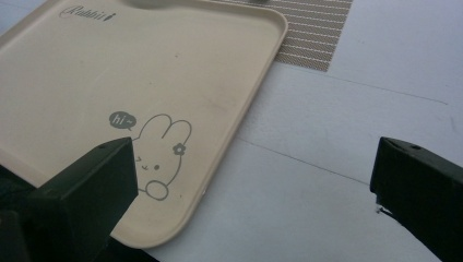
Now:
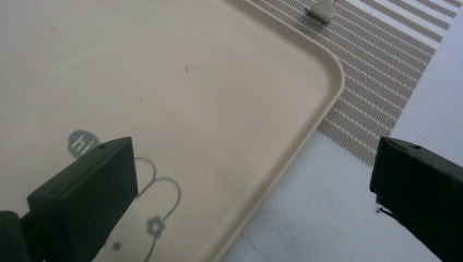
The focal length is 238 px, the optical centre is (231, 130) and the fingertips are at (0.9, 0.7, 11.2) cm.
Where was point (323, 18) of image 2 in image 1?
out of view
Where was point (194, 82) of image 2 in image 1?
[184, 61]
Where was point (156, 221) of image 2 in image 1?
[179, 146]
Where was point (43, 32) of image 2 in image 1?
[76, 66]
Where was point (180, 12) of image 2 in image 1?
[163, 25]
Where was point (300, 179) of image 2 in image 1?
[274, 94]
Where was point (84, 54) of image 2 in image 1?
[106, 70]
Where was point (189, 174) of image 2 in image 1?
[194, 113]
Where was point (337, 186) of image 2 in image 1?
[304, 90]
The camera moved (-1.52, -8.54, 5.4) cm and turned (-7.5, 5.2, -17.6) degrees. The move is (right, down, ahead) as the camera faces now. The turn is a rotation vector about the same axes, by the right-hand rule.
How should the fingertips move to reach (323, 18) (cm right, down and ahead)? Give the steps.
In image 1: out of view, so can't triangulate
Depth by eye: about 23.3 cm
Right of the camera = (x - centre x) * depth / focal length = (323 - 231) * 23.3 / 238 = 9.0 cm
Down from the camera = (y - centre y) * depth / focal length = (18 - 130) * 23.3 / 238 = -11.0 cm
From the fingertips = (right, down, depth) - fingertips = (9.0, -11.0, 23.3) - (0.9, 0.7, 11.2) = (8.1, -11.7, 12.1) cm
Between the fingers? no
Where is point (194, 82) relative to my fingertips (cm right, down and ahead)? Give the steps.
In image 1: (184, 61)
Lens distortion: small
Corrected for the turn = (184, 61) rotated by (7.5, -5.2, 17.6) degrees = (188, 9)
Shift in y = 9 - 82 = -73 px
Pixels from centre = 9 - 130 = -121 px
Depth = (focal length * move down - pixels from centre * move ahead) / shift = (238 * (-8.54) - (-121) * 5.4) / (-73) = (-2032.52 - (-653.4)) / (-73) = -1379.12 / (-73) = 18.9 cm
Right of the camera = (x - centre x) * depth / focal length = (194 - 231) * 18.9 / 238 = -2.9 cm
Down from the camera = (y - centre y) * depth / focal length = (82 - 130) * 18.9 / 238 = -3.8 cm
From the fingertips = (right, down, depth) - fingertips = (-2.9, -3.8, 18.9) - (0.9, 0.7, 11.2) = (-3.8, -4.5, 7.7) cm
Between the fingers? no
